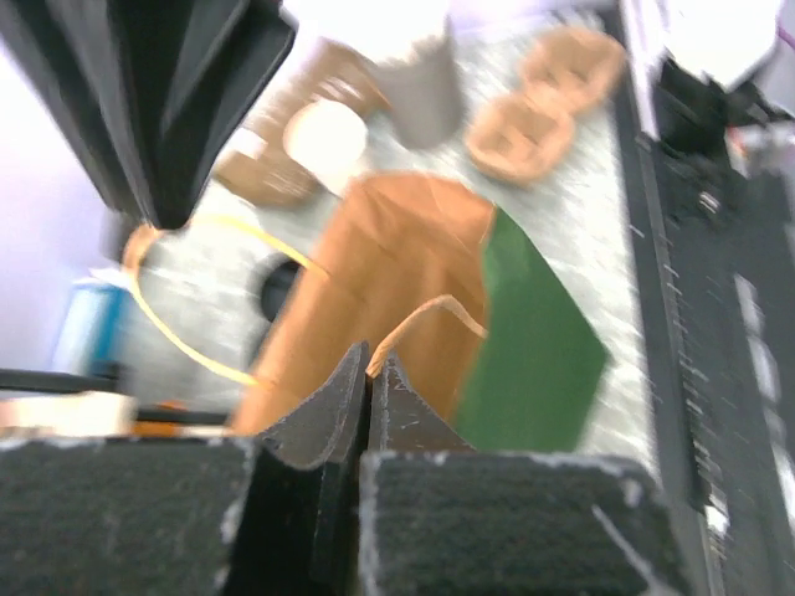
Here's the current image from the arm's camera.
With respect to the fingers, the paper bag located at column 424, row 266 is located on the right.
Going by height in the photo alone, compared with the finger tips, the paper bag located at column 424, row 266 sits higher.
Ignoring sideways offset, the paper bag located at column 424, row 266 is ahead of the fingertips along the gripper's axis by 131 millimetres.
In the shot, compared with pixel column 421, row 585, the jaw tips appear higher.
